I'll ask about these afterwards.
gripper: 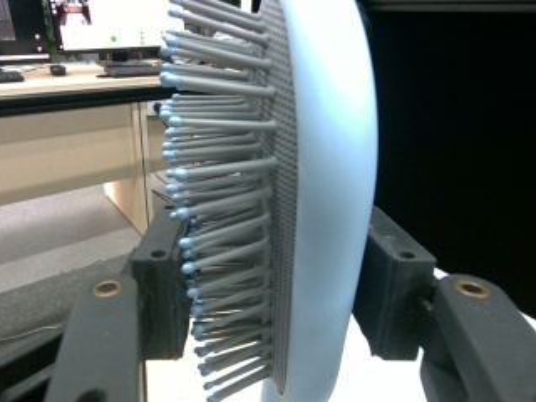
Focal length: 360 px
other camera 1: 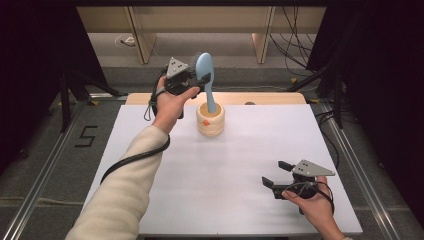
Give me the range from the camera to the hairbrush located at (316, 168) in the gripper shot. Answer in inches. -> ~2.6 inches.
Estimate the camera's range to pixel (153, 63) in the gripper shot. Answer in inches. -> ~67.8 inches.
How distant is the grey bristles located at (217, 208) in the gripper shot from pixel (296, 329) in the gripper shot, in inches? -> ~1.2 inches.
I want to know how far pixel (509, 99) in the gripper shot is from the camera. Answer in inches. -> ~36.7 inches.
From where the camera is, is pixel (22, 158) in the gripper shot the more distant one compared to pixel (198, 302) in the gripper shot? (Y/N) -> Y.
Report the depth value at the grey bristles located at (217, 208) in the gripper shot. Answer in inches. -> ~3.1 inches.
